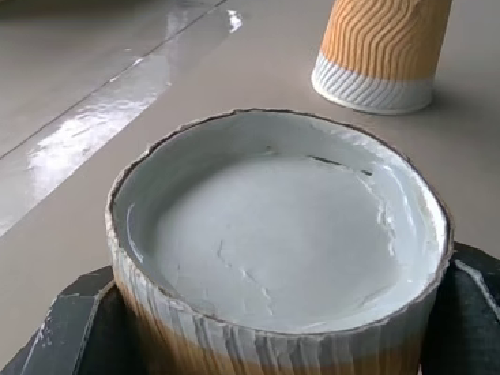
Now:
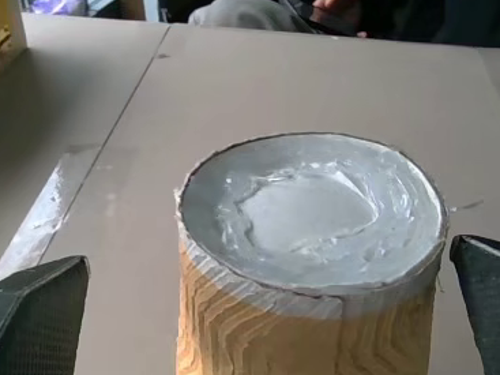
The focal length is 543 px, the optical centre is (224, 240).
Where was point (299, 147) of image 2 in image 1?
moved
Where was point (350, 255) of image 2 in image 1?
moved
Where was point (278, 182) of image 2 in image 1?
moved
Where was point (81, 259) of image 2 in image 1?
on the gripper
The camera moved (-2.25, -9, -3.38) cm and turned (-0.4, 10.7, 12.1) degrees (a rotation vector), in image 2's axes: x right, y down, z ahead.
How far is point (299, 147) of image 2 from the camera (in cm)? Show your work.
Match in image 1: it moved, so can't triangulate
Depth by eye ≈ 12.3 cm
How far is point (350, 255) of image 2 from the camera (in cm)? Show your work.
Match in image 1: it moved, so can't triangulate
Depth by eye ≈ 9.3 cm
